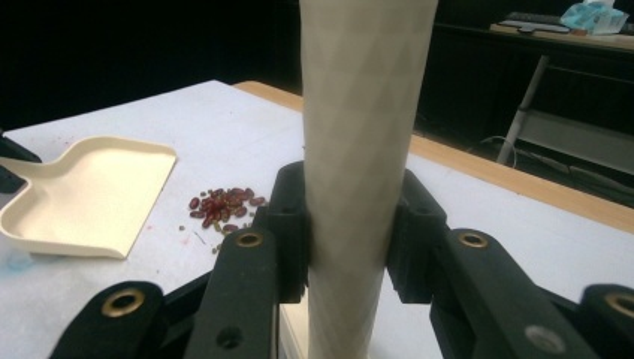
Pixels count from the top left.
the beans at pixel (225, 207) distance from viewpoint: 34 cm.
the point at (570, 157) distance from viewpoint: 163 cm.
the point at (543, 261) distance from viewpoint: 29 cm.
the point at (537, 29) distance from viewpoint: 100 cm.
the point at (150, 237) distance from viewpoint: 30 cm.
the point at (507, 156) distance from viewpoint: 149 cm.
